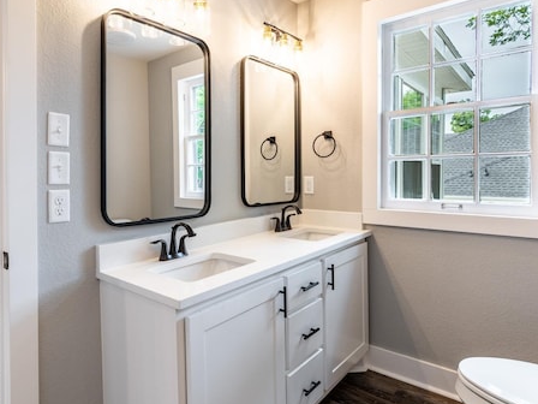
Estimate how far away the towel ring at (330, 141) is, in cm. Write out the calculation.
Opposite edges: (324, 130), (324, 158)
Physical size ≈ 19.0 cm
Size in the image = 158 - 130 = 28 px
Focal length ≈ 350 px
Distance = focal length · physical size / size in the image = 350 · 19.0 / 28 = 237.5 cm
